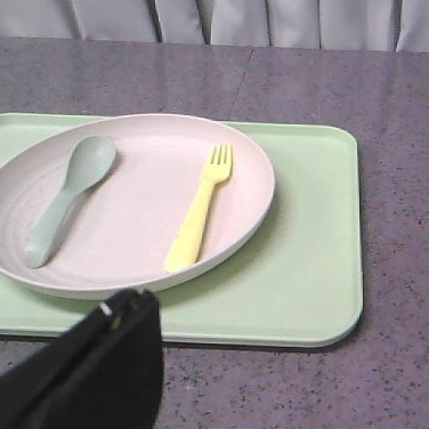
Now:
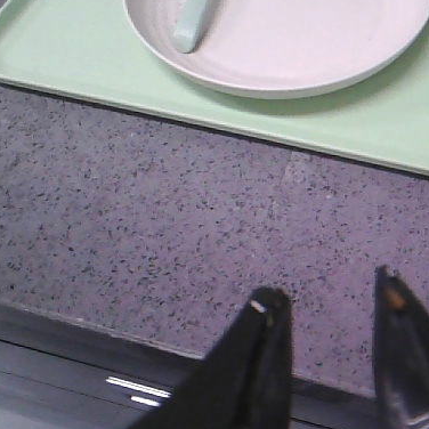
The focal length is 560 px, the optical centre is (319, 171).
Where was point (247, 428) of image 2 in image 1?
on the gripper
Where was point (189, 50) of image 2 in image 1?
[41, 265]
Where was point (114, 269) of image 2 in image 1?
out of view
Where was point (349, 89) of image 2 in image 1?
[205, 277]
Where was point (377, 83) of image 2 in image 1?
[231, 268]
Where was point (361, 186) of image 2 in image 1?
[221, 370]
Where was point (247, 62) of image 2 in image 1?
[101, 267]
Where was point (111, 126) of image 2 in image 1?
out of view
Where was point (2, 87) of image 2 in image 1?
out of view
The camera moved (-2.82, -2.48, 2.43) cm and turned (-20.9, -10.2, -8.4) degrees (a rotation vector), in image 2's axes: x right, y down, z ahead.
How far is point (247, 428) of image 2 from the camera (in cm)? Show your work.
In image 1: it moves with the camera, so can't triangulate
Depth by eye ≈ 8.4 cm
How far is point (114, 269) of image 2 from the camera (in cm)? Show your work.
In image 1: out of view, so can't triangulate
Depth by eye ≈ 31.4 cm
